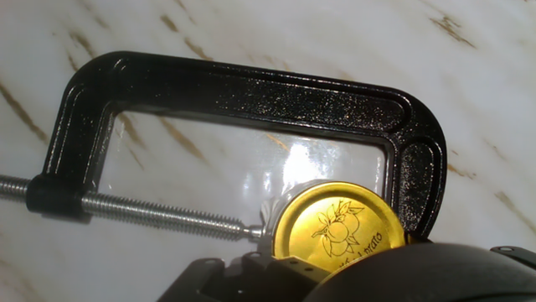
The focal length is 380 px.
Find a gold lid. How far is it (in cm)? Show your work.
Location: (339, 226)
Edge pixels: (273, 247), (387, 205)
Span in pixels = √((387 − 273)² + (247 − 205)²) = 121 px
Real span ≈ 6.4 cm
Depth = focal length × real span ÷ span in pixels = 380 × 6.4 ÷ 121 = 20.1 cm
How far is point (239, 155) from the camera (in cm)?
30.1
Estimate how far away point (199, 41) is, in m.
0.318
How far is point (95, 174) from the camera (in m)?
0.293
